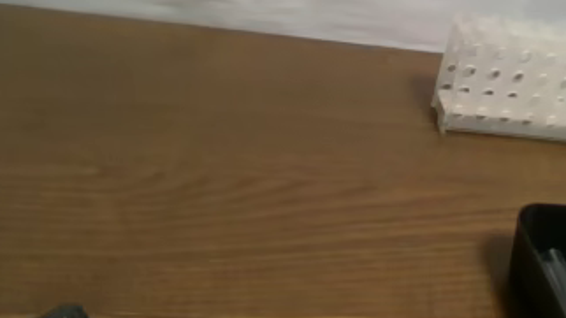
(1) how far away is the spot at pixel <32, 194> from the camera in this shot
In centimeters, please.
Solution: Roughly 38.3 centimeters
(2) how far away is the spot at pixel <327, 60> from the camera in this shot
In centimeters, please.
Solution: Roughly 58.5 centimeters
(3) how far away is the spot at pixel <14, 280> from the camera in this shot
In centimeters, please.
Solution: Roughly 32.5 centimeters
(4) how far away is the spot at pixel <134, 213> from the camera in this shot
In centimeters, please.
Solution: Roughly 37.4 centimeters
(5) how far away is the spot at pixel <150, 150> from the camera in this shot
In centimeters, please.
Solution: Roughly 43.0 centimeters
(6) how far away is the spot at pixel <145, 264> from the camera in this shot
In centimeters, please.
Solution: Roughly 34.1 centimeters
